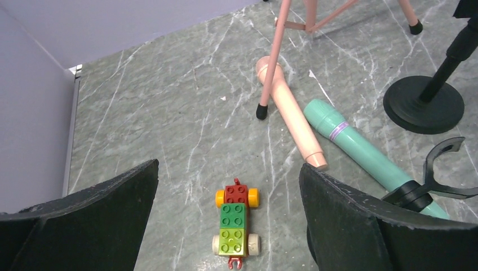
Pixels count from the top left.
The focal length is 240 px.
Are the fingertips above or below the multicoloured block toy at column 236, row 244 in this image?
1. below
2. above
2.
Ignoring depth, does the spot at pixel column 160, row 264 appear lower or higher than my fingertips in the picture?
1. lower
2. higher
1.
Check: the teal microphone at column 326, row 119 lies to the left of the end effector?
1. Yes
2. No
2.
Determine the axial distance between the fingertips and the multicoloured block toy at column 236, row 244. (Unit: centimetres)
0.6 cm
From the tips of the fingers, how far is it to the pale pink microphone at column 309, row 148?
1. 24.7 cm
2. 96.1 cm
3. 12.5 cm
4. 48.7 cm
1.
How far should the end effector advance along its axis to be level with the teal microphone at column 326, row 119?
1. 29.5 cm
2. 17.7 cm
2.
